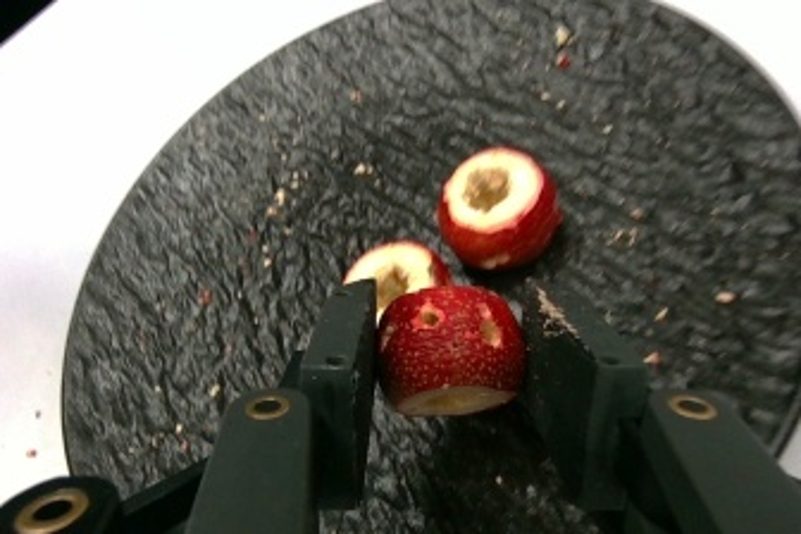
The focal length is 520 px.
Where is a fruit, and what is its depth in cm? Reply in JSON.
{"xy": [451, 349], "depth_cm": 8.9}
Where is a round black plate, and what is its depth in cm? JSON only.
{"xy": [301, 172], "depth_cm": 18.2}
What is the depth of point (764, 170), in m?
0.113
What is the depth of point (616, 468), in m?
0.073
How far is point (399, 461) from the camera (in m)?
0.119
